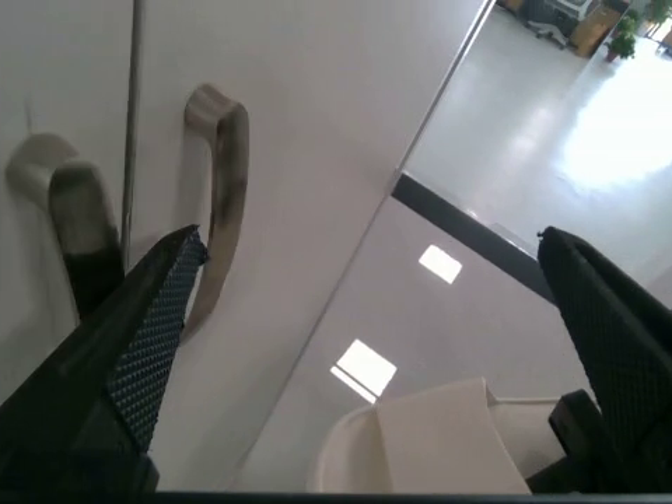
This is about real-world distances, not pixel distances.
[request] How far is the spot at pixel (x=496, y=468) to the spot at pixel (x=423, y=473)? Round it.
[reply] 0.04 meters
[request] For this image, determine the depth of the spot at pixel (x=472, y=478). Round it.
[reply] 0.26 meters
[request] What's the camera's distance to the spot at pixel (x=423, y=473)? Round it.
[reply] 0.26 meters
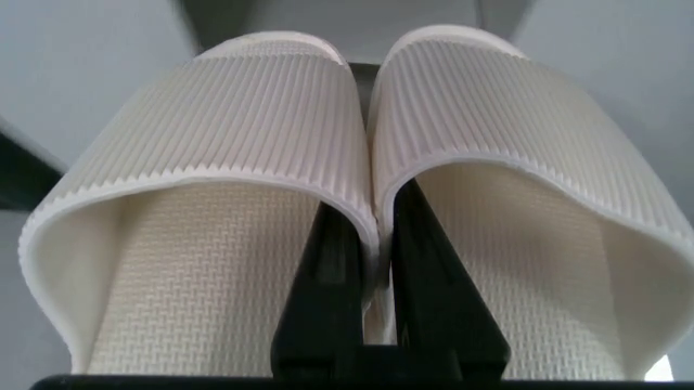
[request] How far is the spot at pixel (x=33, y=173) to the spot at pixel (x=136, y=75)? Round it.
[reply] 0.27 meters
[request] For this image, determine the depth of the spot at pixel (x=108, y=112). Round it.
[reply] 0.35 meters
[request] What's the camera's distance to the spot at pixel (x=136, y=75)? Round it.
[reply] 0.31 meters
